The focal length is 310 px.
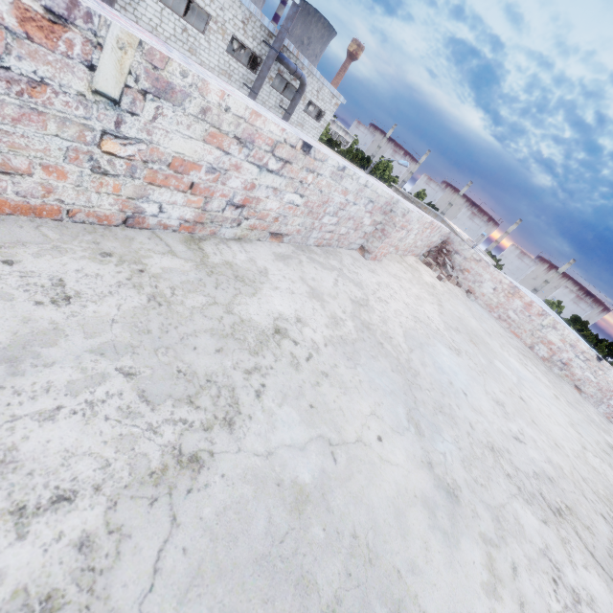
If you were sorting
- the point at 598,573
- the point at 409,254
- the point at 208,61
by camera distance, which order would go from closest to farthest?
the point at 598,573, the point at 409,254, the point at 208,61

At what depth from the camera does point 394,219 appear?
12.3 ft

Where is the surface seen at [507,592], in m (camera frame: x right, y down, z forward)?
(0.88, 1.26, 1.35)

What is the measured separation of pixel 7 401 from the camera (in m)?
0.80

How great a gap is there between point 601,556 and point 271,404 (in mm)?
2605

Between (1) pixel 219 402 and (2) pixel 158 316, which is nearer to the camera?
(1) pixel 219 402

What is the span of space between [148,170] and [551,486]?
3.48 meters

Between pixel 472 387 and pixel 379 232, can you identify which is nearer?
pixel 472 387

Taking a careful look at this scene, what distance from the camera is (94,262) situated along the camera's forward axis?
1301 millimetres

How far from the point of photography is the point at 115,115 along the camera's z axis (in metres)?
1.19

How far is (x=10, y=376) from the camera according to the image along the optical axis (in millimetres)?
842

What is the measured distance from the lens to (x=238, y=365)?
137 centimetres

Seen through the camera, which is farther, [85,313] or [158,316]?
[158,316]

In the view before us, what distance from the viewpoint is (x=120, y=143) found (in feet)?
4.18

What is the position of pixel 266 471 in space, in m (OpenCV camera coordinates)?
(-0.14, 0.59, 1.09)

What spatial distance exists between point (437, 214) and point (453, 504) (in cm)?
4549

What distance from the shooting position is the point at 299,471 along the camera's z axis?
3.82 feet

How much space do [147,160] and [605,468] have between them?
5484mm

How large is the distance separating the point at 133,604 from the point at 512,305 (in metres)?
8.09

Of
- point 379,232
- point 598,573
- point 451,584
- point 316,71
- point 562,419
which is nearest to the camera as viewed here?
point 451,584

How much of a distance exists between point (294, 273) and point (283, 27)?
24.6 m

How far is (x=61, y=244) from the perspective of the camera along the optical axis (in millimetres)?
1268

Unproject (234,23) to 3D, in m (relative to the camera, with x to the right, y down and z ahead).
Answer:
(-4.41, -17.24, 18.67)
